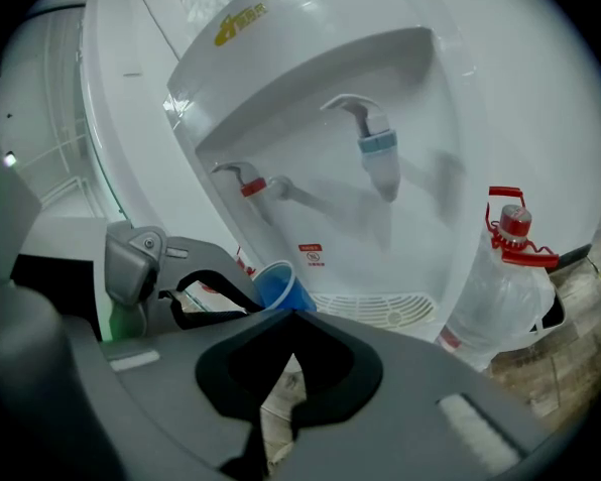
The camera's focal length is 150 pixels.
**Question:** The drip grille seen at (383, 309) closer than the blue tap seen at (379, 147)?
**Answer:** No.

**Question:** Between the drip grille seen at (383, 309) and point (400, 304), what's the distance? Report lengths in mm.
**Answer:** 27 mm.

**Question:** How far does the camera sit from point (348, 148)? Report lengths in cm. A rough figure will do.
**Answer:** 12 cm.

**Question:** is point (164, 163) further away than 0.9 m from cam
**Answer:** No.

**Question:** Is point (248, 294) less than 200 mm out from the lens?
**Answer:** Yes.

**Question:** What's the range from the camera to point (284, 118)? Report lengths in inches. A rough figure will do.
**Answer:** 5 in.

